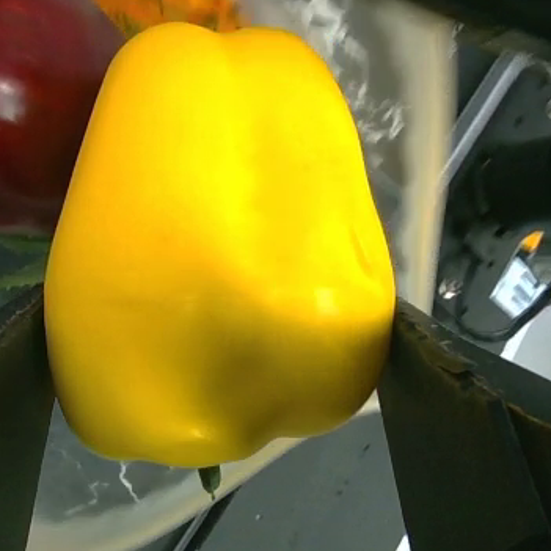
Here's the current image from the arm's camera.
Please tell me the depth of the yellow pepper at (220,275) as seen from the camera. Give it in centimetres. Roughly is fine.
Close to 10cm.
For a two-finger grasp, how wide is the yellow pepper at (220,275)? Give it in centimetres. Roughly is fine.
Something like 6cm.
